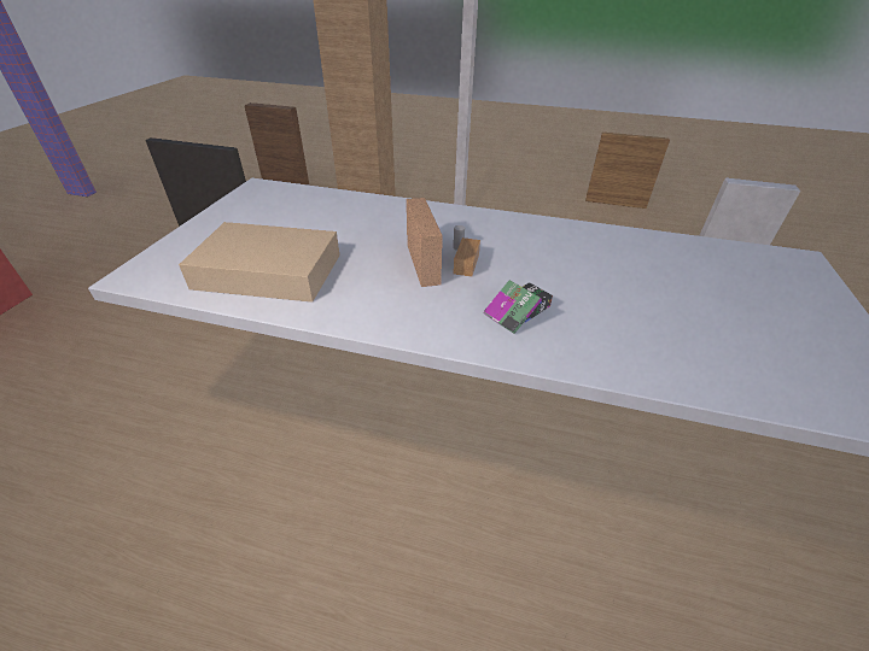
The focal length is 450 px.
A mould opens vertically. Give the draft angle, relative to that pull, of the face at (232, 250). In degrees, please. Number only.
90
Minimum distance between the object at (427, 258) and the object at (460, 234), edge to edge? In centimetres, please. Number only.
5.5
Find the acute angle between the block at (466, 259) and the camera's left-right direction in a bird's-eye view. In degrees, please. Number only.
76
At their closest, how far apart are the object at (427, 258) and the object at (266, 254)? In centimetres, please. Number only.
13.9
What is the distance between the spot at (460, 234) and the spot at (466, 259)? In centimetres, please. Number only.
9.3
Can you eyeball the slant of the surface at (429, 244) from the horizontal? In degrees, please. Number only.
90
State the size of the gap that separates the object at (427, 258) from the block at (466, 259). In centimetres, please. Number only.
3.1
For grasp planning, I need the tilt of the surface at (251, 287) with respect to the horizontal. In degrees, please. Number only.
90
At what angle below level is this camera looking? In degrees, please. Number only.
40
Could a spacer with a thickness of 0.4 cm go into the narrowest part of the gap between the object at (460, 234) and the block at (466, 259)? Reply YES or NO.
YES
